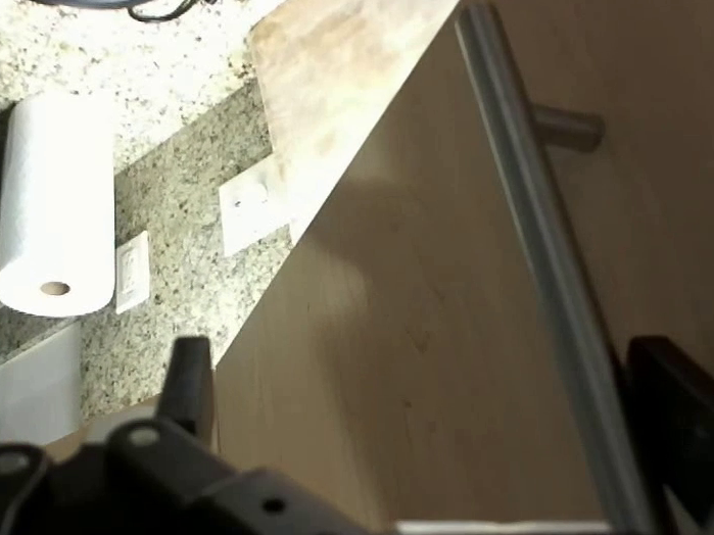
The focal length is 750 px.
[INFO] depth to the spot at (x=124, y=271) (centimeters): 114
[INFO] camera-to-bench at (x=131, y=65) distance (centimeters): 104
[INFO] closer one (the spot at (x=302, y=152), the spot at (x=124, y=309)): spot at (x=302, y=152)
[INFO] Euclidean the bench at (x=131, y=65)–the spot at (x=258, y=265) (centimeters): 35
